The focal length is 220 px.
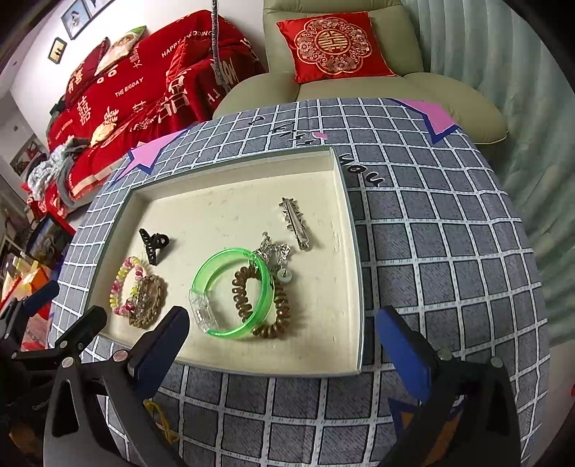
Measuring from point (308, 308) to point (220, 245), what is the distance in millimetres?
108

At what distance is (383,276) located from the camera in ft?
0.556

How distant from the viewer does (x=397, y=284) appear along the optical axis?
16.3cm

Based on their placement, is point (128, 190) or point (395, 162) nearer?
point (395, 162)

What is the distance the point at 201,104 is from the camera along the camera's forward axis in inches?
26.84

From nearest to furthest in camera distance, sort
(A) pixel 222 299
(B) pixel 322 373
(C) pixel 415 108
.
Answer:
(B) pixel 322 373, (A) pixel 222 299, (C) pixel 415 108

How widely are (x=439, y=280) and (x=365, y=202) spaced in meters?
0.106

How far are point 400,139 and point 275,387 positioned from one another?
33.0cm

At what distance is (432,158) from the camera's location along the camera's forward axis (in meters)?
0.227

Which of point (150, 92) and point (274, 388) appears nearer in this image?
point (274, 388)

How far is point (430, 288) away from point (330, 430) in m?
0.139

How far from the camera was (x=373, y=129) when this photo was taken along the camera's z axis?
27.4 cm

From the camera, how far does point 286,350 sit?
0.155 meters

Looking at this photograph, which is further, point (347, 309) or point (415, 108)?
point (415, 108)

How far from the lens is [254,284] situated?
0.618 feet

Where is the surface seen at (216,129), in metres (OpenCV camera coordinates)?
(-0.122, -0.220, 0.366)

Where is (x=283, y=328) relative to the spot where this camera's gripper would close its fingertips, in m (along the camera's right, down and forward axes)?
(0.000, 0.024, 0.026)

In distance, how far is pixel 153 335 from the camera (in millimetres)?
77

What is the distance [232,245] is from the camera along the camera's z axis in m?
0.215

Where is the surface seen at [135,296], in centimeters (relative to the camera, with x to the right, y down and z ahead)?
(-15.6, 5.4, 19.5)

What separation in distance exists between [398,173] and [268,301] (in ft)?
0.665

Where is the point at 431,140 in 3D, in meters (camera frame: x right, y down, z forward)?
(0.221, -0.155, 0.244)

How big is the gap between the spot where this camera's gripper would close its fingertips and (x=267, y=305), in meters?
0.030

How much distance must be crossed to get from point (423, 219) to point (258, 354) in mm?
196

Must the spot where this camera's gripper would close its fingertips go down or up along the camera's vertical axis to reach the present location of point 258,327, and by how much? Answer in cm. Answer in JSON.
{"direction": "down", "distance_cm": 2.5}

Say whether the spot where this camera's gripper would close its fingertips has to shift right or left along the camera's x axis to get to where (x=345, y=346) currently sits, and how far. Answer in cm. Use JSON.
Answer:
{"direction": "right", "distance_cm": 4.6}

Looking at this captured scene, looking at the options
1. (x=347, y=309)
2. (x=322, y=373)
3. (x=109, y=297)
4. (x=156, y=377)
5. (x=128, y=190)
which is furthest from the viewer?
(x=128, y=190)
